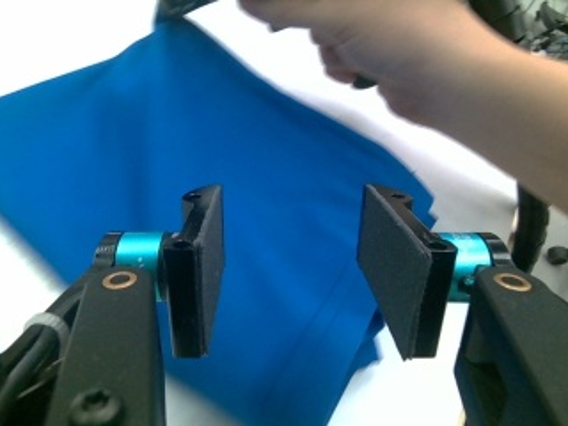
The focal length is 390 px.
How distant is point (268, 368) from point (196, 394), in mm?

30 millimetres

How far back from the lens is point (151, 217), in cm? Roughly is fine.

18 centimetres

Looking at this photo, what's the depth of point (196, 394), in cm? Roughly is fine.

14 centimetres

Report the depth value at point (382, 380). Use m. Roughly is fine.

0.17 metres

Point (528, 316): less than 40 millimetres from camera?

no

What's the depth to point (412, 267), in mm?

86 millimetres

